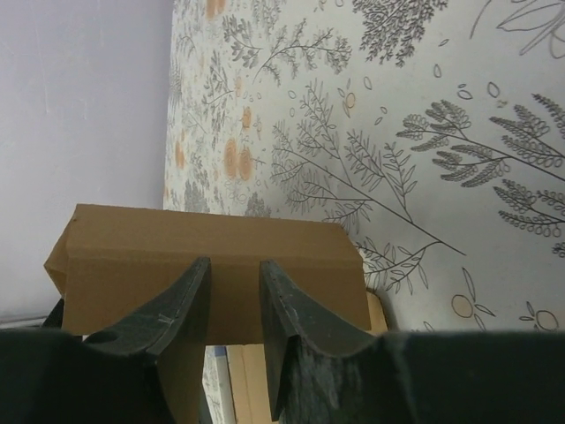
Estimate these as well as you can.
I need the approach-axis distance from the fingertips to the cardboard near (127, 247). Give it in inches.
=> 0.2
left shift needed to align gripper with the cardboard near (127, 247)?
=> yes
